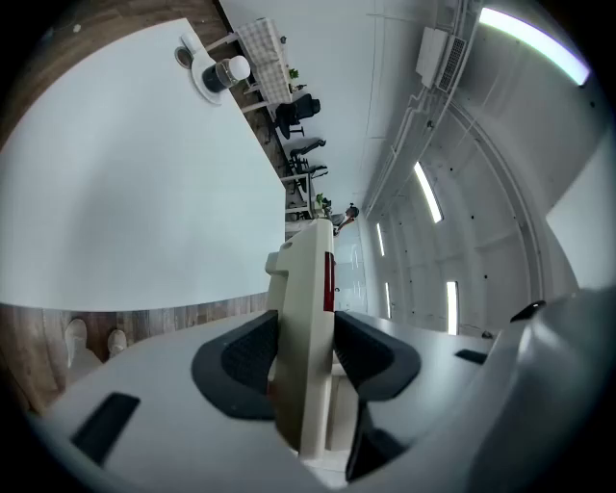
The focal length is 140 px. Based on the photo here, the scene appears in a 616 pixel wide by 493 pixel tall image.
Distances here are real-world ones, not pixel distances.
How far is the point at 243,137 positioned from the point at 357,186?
510.8cm

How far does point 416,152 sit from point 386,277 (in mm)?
4341

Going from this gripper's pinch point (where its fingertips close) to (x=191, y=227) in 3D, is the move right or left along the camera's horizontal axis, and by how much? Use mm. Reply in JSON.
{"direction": "left", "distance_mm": 241}

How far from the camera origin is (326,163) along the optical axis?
3775 mm

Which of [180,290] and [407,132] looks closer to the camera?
[180,290]

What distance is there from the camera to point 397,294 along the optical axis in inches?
193.35

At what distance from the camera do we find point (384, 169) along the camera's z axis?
3.604 meters

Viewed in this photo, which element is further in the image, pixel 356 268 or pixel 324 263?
pixel 356 268

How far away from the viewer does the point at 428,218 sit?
10.822ft

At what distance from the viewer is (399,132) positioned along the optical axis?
2.318m

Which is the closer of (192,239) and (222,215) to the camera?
(192,239)

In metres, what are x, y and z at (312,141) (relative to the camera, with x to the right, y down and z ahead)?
(0.101, -2.500, 3.064)

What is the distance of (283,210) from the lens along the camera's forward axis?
824mm

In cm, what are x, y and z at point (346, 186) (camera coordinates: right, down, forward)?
(132.2, -204.0, 477.8)

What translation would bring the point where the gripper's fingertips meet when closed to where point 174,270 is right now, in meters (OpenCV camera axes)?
(-0.243, -0.008, 0.091)

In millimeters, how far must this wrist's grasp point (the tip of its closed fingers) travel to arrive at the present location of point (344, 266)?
5514

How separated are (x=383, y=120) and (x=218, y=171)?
12.801ft

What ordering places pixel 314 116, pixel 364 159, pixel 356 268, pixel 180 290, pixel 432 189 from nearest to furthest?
pixel 180 290 < pixel 432 189 < pixel 314 116 < pixel 364 159 < pixel 356 268

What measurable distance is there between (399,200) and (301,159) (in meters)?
3.618

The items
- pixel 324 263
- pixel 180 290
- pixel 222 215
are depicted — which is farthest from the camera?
pixel 222 215

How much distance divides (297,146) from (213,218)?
3.733m

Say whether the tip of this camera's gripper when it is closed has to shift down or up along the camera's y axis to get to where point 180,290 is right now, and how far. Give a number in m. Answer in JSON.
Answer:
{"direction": "down", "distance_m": 0.030}

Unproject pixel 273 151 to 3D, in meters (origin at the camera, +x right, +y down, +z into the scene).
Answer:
(-0.724, -1.967, 2.719)

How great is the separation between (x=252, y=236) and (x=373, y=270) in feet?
18.362

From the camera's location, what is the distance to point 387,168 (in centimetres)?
344.0

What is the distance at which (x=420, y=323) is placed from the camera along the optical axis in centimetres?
377.1

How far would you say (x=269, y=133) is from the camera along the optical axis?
2.370m
